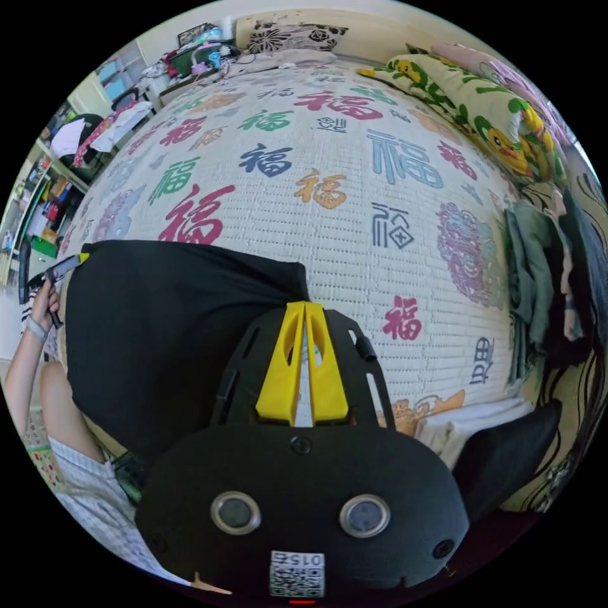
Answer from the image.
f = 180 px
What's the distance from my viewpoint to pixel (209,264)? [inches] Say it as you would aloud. seven inches
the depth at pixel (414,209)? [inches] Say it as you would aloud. eight inches
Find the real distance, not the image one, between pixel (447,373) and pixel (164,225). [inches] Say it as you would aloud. seventeen inches
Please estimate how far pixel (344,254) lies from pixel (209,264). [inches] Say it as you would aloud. six inches
